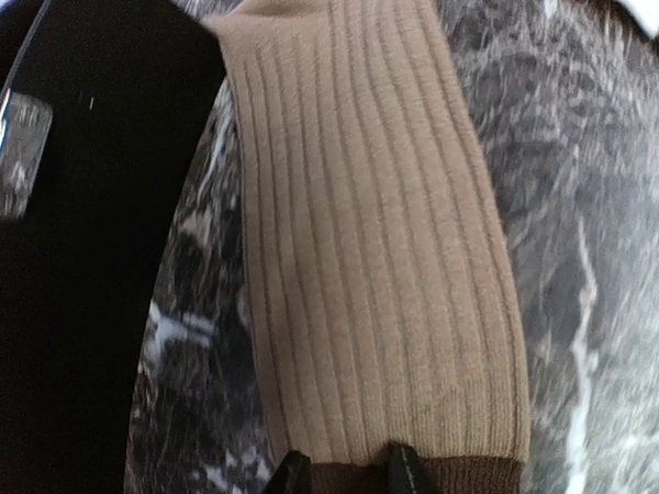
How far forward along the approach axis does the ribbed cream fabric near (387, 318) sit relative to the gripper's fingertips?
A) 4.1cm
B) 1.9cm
B
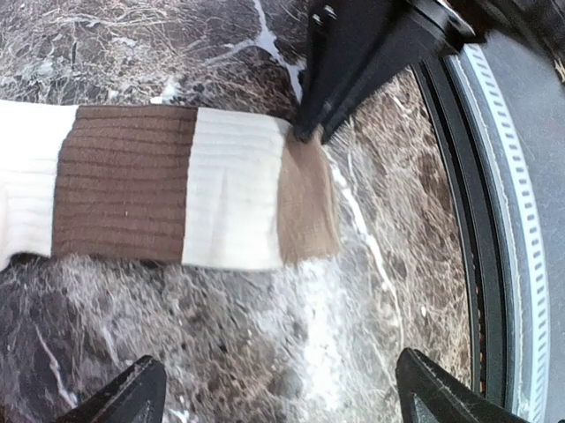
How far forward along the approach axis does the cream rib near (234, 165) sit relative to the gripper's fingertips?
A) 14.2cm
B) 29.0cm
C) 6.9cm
C
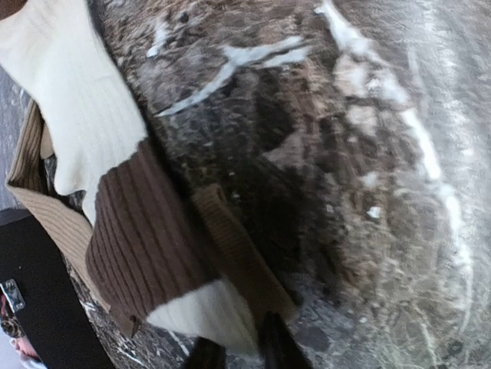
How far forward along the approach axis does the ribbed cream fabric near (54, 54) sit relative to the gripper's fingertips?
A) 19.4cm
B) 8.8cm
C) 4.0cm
B
